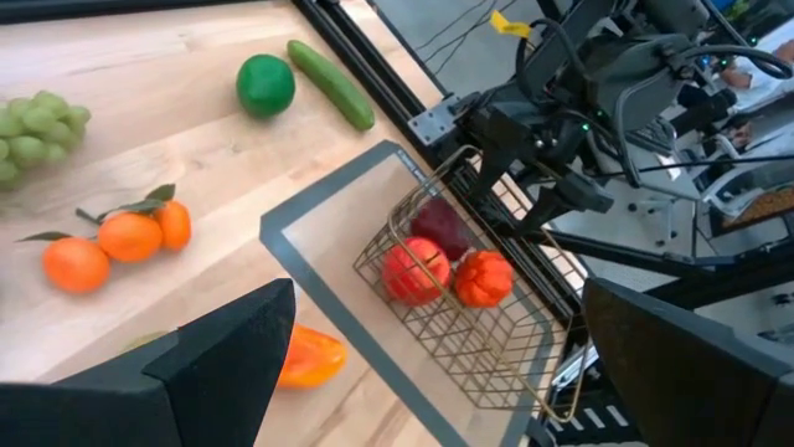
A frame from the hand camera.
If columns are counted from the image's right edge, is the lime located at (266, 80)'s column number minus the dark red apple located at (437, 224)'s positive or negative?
positive
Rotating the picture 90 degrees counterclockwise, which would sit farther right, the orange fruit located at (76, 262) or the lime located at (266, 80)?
the orange fruit
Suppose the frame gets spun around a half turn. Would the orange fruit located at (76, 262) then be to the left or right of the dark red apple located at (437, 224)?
right
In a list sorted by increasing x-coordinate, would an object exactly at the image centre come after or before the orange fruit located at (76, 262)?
after
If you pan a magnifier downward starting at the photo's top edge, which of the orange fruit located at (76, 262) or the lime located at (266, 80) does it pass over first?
the lime
